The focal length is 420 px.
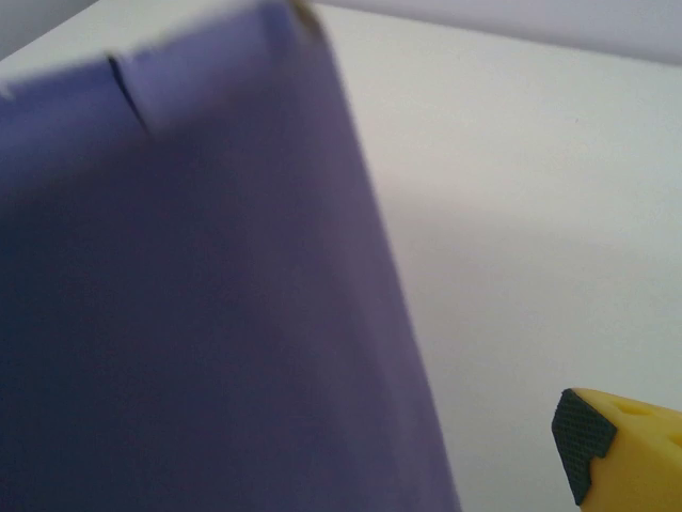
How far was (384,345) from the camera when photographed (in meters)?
0.235

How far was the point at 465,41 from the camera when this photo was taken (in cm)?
41.7

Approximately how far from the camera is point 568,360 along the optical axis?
0.754 ft

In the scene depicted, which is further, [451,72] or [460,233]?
[451,72]

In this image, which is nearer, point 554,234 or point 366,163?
point 554,234

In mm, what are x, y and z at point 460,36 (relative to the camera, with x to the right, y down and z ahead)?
(122, -224, 423)

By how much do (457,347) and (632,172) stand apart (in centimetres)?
19.6

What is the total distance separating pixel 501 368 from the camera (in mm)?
231

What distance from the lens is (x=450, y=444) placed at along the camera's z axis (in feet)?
0.694

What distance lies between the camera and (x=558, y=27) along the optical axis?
40.4 cm

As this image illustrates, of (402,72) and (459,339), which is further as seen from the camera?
(402,72)

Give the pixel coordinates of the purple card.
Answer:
(192, 321)

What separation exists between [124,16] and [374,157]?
1.360 feet

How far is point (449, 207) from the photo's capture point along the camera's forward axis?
0.298 metres

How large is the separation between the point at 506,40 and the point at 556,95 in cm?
9.6

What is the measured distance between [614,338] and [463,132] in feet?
0.628

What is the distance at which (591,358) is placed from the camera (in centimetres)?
22.9

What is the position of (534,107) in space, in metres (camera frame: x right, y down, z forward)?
(0.164, -0.126, 0.351)
